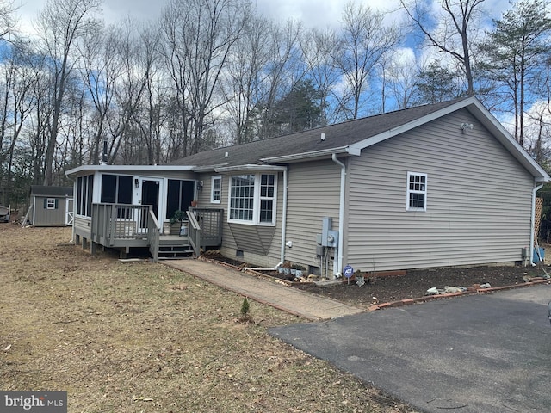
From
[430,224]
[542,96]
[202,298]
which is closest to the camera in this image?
[202,298]

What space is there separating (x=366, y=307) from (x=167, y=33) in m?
28.5

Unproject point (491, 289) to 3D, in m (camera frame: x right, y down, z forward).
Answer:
(4.87, 1.88, 8.79)

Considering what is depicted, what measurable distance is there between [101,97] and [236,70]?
11.6 meters

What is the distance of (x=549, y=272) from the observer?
1164cm

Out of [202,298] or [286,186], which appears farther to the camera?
[286,186]

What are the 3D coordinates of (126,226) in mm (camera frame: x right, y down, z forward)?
(-4488, 611, 11758)

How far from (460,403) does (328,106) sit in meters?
26.7

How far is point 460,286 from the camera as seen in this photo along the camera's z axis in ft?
29.3

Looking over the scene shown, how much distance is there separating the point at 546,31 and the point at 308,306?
23144 mm

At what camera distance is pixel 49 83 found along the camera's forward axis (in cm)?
2973

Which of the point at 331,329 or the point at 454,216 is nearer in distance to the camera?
the point at 331,329

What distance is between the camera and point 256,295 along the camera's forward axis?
7508 millimetres

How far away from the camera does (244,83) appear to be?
28.4 metres

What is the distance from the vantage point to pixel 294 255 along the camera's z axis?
394 inches

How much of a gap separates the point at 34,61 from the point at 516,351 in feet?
114

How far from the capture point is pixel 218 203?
1302cm

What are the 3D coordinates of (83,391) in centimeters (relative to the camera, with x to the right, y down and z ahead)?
(-173, 167, 351)

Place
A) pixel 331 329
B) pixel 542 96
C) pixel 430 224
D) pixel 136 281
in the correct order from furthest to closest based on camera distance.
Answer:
pixel 542 96 → pixel 430 224 → pixel 136 281 → pixel 331 329

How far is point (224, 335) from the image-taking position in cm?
513

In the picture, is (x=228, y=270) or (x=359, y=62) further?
(x=359, y=62)

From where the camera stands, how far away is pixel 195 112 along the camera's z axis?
28938 millimetres

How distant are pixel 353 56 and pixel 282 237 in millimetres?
21713
